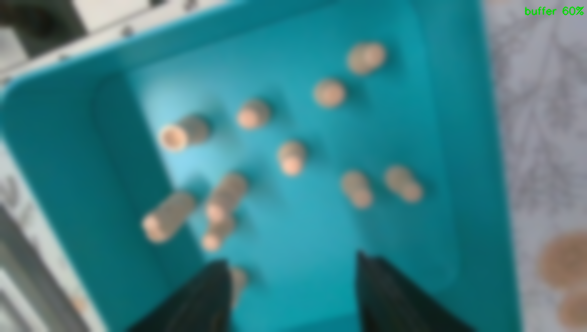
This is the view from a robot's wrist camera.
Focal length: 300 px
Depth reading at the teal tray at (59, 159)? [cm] Around 13.6 cm.
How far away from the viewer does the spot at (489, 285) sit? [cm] Around 15.2 cm.
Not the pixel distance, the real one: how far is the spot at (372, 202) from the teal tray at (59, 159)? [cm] Around 16.1 cm.
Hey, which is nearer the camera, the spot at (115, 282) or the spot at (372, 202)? The spot at (115, 282).
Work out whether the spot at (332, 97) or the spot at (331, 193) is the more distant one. The spot at (331, 193).
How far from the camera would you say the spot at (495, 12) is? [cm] Around 15.4 cm.
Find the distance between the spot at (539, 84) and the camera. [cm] Around 16.2 cm.
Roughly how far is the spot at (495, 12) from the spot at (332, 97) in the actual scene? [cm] Around 10.0 cm.
